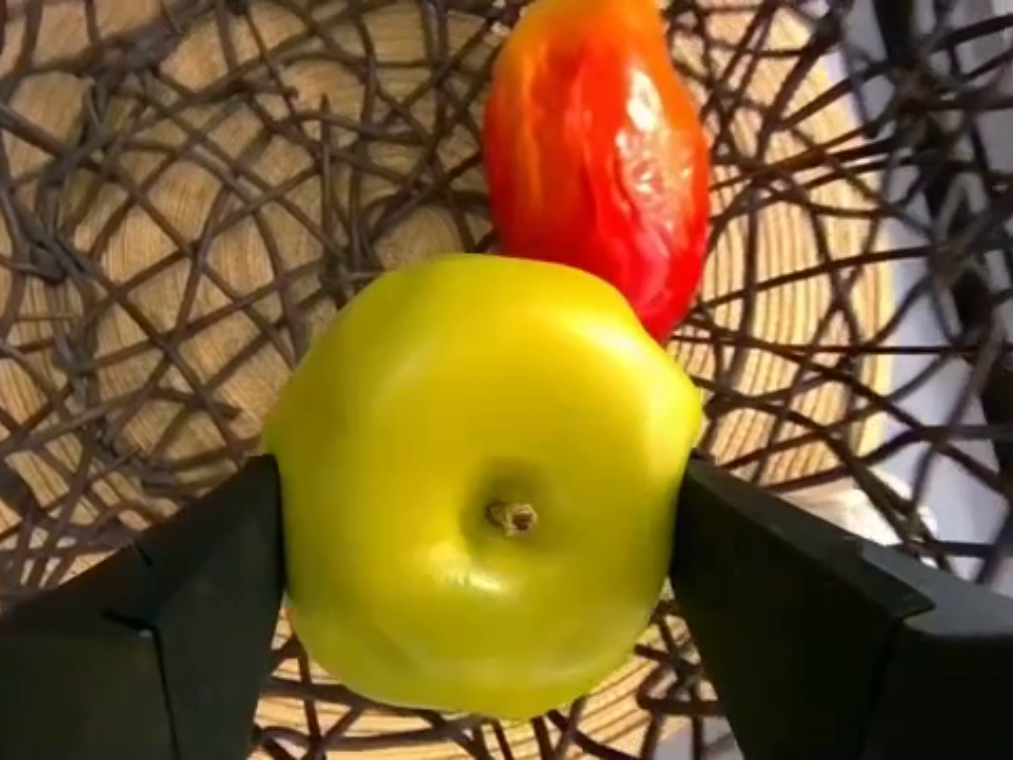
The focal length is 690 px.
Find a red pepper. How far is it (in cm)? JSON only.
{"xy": [598, 140], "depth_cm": 18.2}
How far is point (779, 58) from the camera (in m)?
0.210
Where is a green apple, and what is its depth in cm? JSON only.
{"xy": [484, 484], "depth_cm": 9.7}
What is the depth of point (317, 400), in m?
0.097
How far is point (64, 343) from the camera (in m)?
0.209
